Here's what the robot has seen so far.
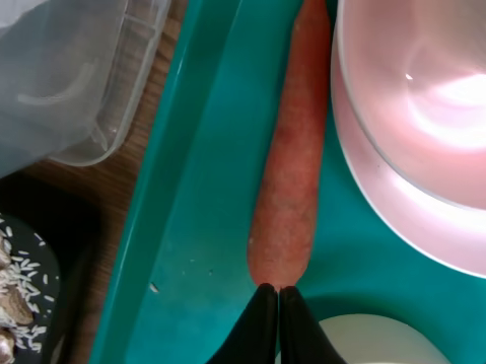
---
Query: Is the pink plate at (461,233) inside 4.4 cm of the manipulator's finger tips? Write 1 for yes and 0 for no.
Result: 0
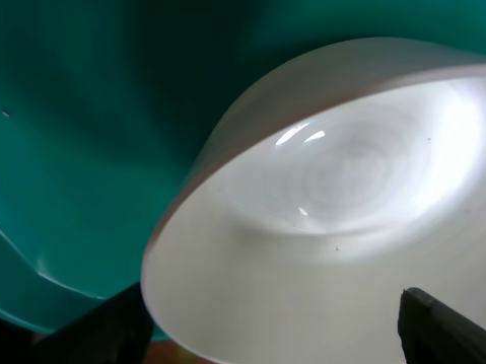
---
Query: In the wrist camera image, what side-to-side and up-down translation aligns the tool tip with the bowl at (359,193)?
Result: right 2.9 cm, then up 1.9 cm
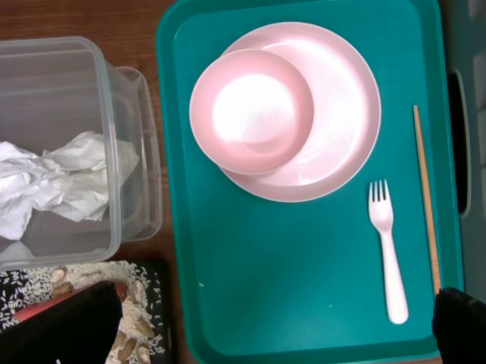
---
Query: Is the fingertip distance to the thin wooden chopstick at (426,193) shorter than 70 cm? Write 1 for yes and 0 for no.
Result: 1
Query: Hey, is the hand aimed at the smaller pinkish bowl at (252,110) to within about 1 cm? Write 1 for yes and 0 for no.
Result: 0
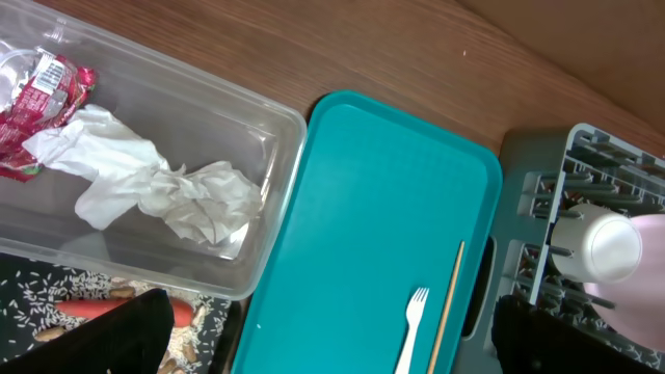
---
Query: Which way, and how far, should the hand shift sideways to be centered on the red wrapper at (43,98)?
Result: left 25.6 cm
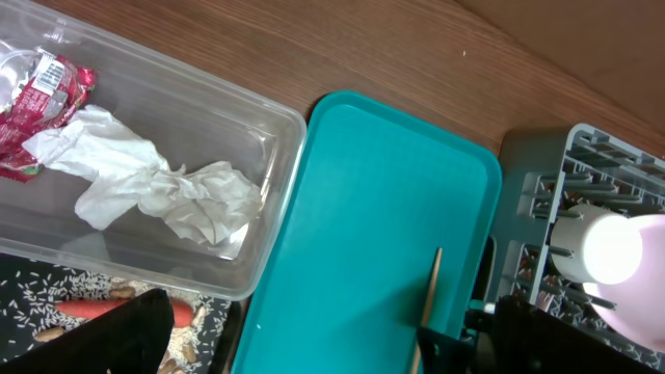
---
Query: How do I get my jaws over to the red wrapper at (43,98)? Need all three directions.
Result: left 25.6 cm, then up 1.3 cm, then forward 22.7 cm
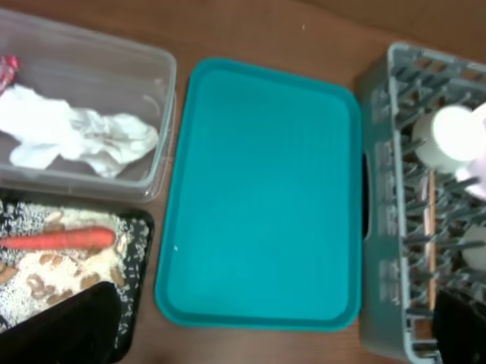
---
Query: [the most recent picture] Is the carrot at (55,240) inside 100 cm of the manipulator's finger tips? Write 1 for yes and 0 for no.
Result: 1
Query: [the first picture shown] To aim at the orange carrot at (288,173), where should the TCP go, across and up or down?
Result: right 0.5 cm, then up 1.6 cm
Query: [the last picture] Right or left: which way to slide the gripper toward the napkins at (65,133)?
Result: left
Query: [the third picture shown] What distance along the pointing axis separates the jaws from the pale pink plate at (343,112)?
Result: 28.3 cm
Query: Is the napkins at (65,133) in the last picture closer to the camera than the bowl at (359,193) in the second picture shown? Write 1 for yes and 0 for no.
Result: 0
